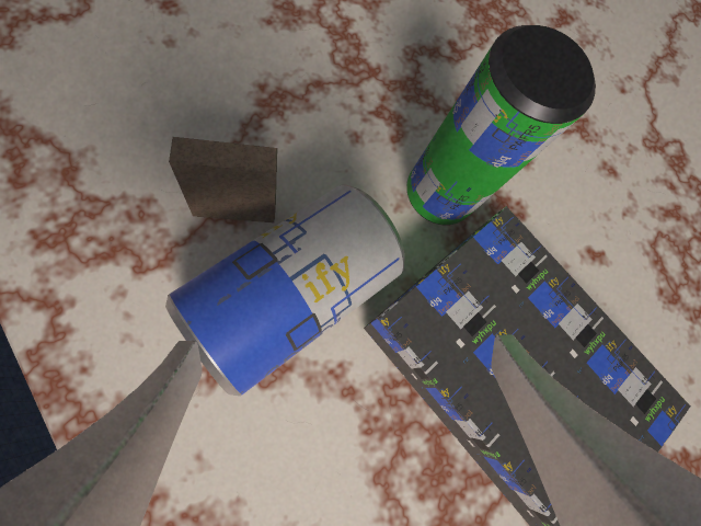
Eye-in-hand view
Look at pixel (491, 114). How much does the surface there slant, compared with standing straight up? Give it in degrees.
Roughly 0°
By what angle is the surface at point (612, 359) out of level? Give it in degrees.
Roughly 0°
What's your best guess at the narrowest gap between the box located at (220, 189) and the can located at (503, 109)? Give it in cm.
Roughly 9 centimetres
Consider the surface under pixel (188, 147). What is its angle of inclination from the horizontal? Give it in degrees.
Roughly 0°
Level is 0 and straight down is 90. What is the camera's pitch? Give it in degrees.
Roughly 71°
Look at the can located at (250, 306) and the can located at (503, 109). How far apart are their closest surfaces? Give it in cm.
Roughly 5 centimetres
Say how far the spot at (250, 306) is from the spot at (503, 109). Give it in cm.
Roughly 15 centimetres
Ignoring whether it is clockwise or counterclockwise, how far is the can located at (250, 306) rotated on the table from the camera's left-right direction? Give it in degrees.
Roughly 38°
